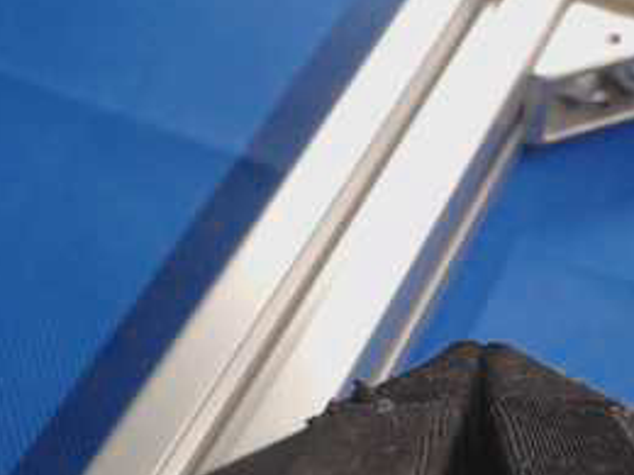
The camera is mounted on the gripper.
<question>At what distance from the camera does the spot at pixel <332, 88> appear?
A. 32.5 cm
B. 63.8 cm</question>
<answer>A. 32.5 cm</answer>
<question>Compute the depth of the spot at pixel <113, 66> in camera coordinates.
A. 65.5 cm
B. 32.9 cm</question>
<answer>B. 32.9 cm</answer>
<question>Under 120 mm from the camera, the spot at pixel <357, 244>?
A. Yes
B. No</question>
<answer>B. No</answer>
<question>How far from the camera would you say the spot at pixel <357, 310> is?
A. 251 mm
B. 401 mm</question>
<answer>A. 251 mm</answer>
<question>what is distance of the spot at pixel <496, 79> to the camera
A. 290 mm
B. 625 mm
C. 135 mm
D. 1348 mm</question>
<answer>A. 290 mm</answer>
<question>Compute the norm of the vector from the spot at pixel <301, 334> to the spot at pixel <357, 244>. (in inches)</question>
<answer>0.7 in.</answer>
